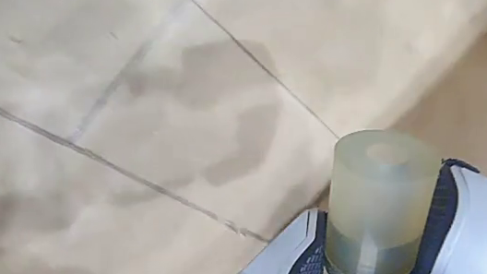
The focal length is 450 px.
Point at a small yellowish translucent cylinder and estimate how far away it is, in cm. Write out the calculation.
Position in the image: (377, 203)
Edges: (328, 199), (427, 215)
Span in pixels = sqrt((427 - 328)**2 + (215 - 199)**2) = 100 px
Physical span ~ 2.3 cm
Depth = focal length * physical span / span in pixels = 450 * 2.3 / 100 = 10.3 cm
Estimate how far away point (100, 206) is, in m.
0.167
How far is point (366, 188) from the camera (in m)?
0.098
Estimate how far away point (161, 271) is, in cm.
20.5
